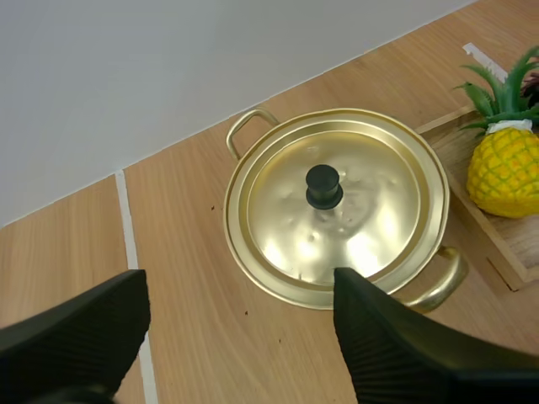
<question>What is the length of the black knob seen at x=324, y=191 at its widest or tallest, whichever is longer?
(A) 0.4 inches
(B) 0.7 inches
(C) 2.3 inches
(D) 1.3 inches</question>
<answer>(D)</answer>
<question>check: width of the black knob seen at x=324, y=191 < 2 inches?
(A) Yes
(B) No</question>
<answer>(A)</answer>
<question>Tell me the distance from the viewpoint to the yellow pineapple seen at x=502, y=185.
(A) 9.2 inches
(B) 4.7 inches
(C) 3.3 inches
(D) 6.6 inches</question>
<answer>(A)</answer>
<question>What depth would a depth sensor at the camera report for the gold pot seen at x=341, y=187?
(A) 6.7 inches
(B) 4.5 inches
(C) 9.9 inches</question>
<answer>(C)</answer>
